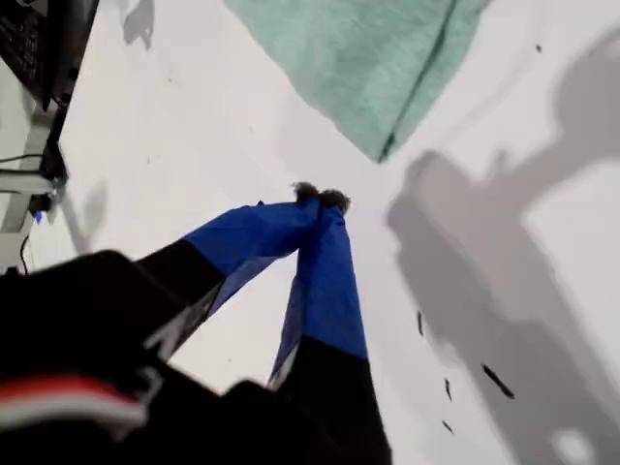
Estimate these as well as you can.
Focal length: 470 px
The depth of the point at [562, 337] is 18.7 cm.
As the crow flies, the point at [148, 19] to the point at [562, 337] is 39.1 cm.
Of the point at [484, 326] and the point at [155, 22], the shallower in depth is the point at [484, 326].
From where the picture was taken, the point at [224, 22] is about 32.8 cm away.
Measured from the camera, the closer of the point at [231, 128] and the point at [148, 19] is the point at [231, 128].
